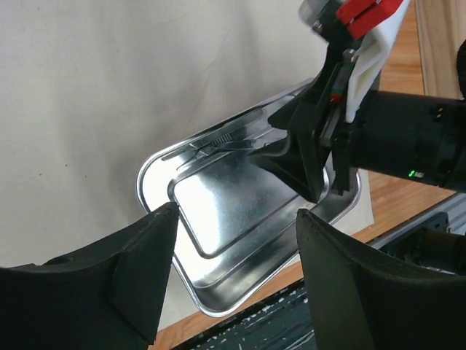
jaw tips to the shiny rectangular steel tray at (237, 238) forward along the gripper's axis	6.7 centimeters
